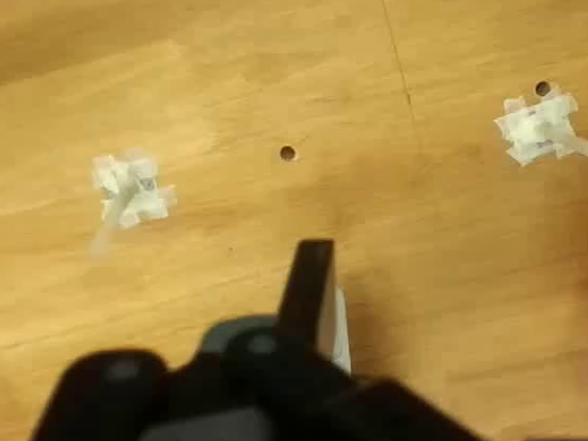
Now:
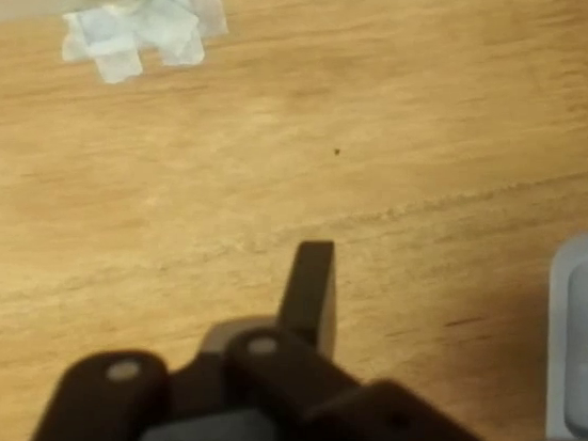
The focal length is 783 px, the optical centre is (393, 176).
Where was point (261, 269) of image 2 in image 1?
[200, 303]
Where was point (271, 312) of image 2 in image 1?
[207, 321]
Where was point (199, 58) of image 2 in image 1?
[165, 214]
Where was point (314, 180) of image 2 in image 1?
[221, 262]
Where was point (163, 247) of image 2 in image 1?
[154, 297]
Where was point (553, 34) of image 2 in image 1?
[317, 195]
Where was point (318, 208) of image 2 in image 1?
[224, 274]
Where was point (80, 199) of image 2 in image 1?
[113, 279]
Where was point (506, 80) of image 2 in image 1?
[300, 215]
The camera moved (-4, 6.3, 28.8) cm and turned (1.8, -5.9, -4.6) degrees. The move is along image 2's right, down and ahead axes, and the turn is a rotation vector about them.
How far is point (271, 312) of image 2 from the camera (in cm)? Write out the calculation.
Same point in image 1: (207, 321)
Lens distortion: small
With the camera's turn undone = (207, 321) rotated by (-1.8, 5.9, 4.6) degrees = (278, 331)
Shift in y = 331 - 312 = 19 px
Pixels from centre = 331 - 176 = 155 px
Depth = (focal length * move down - pixels from centre * move ahead) / shift = (783 * 6.3 - 155 * 28.8) / 19 = (4932.9 - 4464) / 19 = 468.9 / 19 = 24.7 cm
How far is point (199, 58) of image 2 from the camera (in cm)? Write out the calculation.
Same point in image 1: (165, 214)
Lens distortion: small
With the camera's turn undone = (165, 214) rotated by (-1.8, 5.9, 4.6) degrees = (247, 223)
Shift in y = 223 - 58 = 165 px
Pixels from centre = 223 - 176 = 47 px
Depth = (focal length * move down - pixels from centre * move ahead) / shift = (783 * 6.3 - 47 * 28.8) / 165 = (4932.9 - 1353.6) / 165 = 3579.3 / 165 = 21.7 cm
